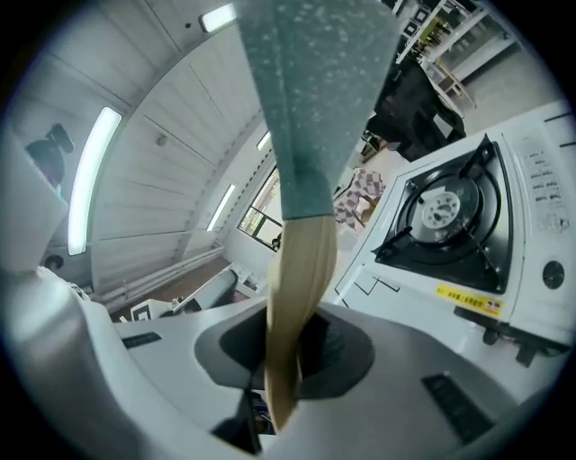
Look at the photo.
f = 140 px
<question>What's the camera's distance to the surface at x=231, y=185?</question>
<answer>Approximately 271.5 cm.</answer>
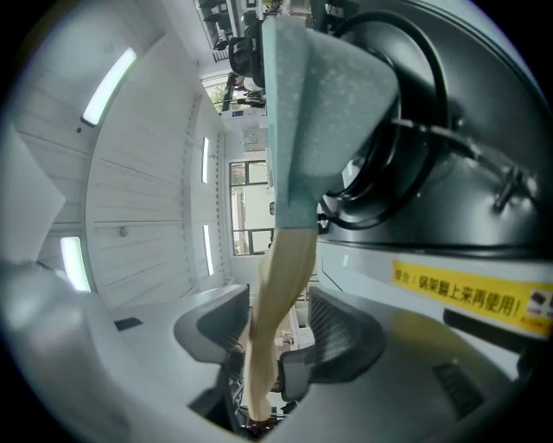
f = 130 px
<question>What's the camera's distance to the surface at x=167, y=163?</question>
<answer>Approximately 190.8 cm.</answer>
